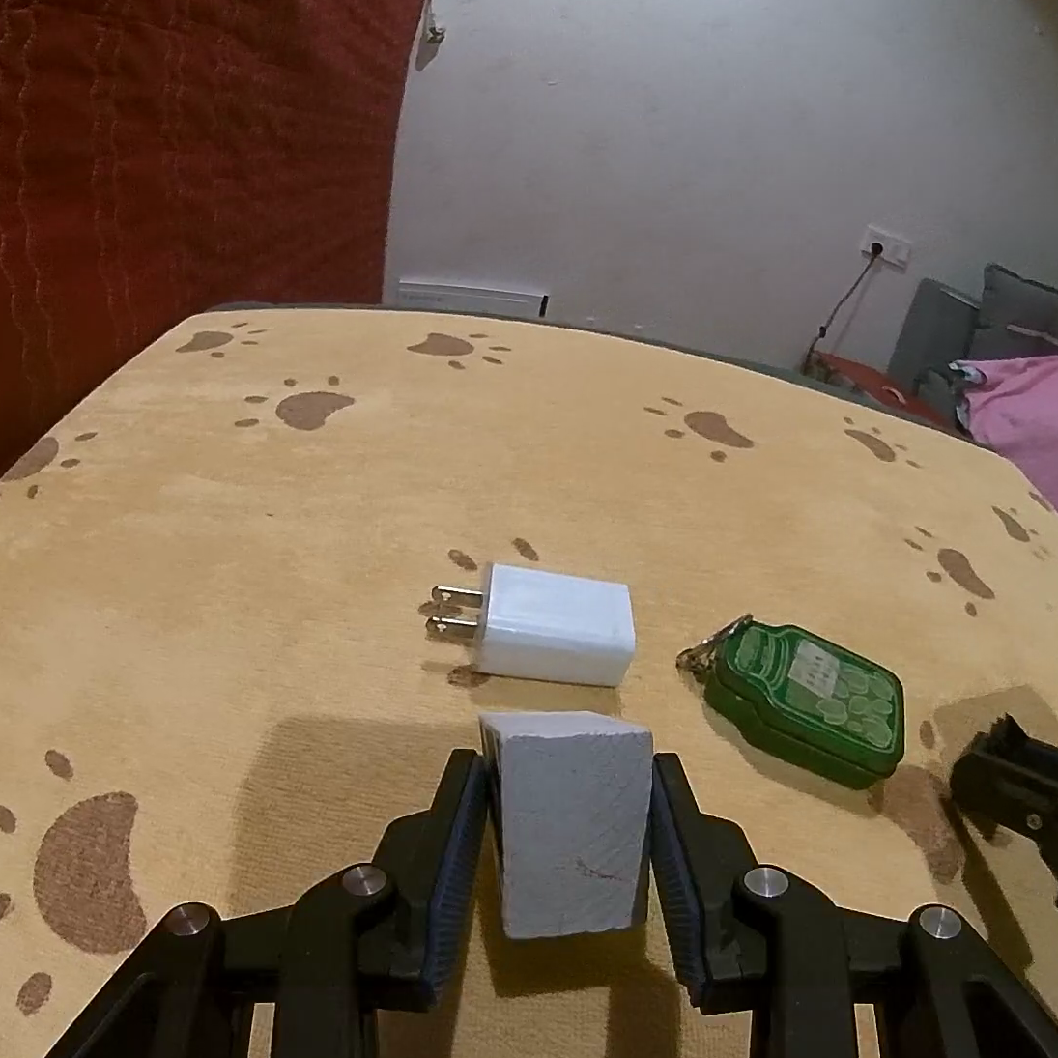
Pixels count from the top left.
Q: Does the white plug charger fail to be nearer the lens than the grey block at (572, 776)?
A: Yes
Q: Which direction, left or right, would a camera pan that heads away from the green key fob?
A: Left
Q: If this photo were flipped top-to-bottom, on which side would the green key fob appear, right or left?
A: Right
Q: Suppose a sound pulse were emitted from the camera. Which would it hit sooner, the green key fob or the grey block at (572, 776)?
A: The grey block
